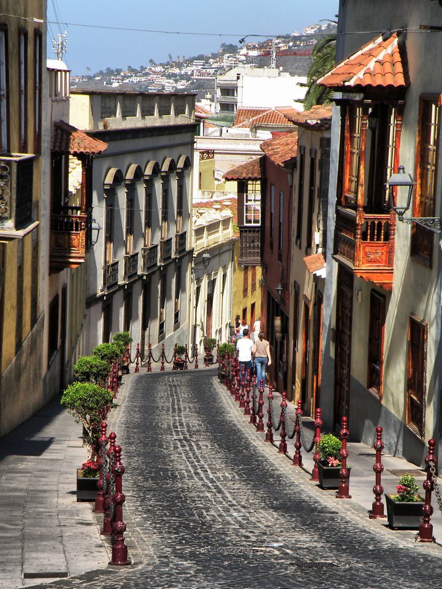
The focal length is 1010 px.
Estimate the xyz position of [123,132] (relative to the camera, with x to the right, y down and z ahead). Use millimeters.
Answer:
(-3373, -5591, 34938)

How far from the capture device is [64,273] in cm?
2603

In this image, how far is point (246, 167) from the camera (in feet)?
115

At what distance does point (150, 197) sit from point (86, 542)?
100 ft

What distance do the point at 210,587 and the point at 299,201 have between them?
65.3 ft

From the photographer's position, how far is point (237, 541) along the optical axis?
9787mm

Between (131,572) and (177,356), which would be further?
(177,356)

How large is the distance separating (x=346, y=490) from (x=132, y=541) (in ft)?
12.1

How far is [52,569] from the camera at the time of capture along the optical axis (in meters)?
8.43

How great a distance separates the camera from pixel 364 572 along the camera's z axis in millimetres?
8523

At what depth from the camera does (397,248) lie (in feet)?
52.3

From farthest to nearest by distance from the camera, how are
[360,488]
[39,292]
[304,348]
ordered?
[304,348] > [39,292] > [360,488]

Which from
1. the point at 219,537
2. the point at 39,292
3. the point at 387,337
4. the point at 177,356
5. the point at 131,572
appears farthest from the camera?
the point at 177,356

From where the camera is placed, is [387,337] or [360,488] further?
[387,337]

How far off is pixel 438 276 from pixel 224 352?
17.9 metres

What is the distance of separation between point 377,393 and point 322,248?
638cm

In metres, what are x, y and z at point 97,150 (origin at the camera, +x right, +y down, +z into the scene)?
(-2.91, -3.39, 23.87)

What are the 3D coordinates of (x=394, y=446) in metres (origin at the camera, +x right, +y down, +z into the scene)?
(2.72, 2.39, 15.95)

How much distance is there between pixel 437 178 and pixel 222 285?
3794 centimetres

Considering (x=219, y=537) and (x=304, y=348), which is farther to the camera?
(x=304, y=348)

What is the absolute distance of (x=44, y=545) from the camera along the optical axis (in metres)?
9.32

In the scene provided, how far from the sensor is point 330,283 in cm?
2089

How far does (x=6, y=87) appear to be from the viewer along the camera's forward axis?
16296 mm
